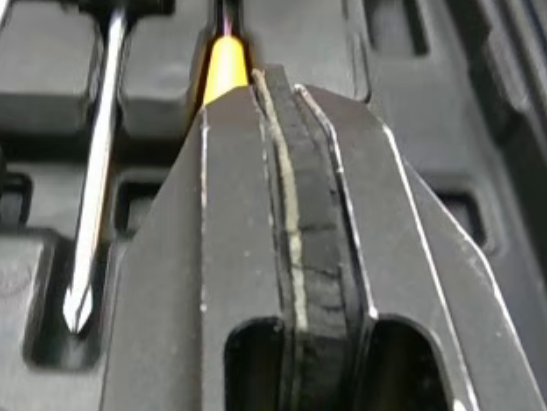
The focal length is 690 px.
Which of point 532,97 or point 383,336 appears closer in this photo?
point 383,336

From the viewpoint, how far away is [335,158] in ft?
0.23

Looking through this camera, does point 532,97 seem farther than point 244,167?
Yes

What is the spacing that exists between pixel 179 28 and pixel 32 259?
2.33 inches

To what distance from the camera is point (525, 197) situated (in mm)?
140

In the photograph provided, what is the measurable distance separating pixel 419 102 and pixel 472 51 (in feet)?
0.06

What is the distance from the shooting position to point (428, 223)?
67 mm

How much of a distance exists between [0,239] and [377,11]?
0.11 metres

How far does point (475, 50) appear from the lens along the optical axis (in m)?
0.16

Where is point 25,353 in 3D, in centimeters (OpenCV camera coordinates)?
(-3.9, 2.3, 10.8)

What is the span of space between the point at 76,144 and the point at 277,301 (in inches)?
3.55

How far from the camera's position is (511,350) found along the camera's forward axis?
0.06 m

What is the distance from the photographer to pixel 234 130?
7.5cm

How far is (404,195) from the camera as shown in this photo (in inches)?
2.70

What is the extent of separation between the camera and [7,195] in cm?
13.5

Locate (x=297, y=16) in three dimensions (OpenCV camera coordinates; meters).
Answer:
(0.005, -0.041, 0.149)

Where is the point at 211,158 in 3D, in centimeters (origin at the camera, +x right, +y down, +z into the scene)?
(-0.6, -0.5, 7.1)

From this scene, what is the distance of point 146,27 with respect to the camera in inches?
5.65

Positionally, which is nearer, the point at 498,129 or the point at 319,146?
the point at 319,146

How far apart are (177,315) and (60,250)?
68 mm

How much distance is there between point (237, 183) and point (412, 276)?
0.74 inches
